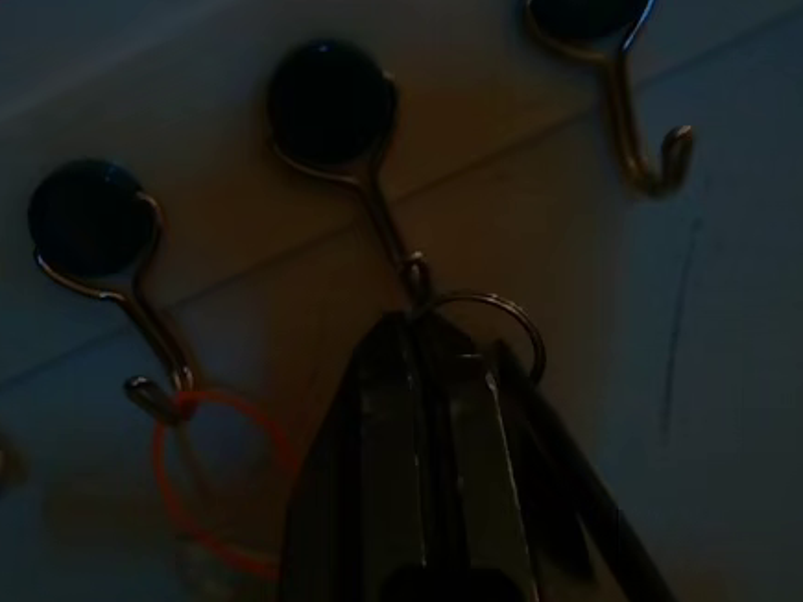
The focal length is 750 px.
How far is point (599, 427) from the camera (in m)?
0.123
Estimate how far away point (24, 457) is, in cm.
12.2
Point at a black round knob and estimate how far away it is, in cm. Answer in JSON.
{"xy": [91, 226], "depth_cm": 11.0}
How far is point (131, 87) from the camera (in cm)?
10.6
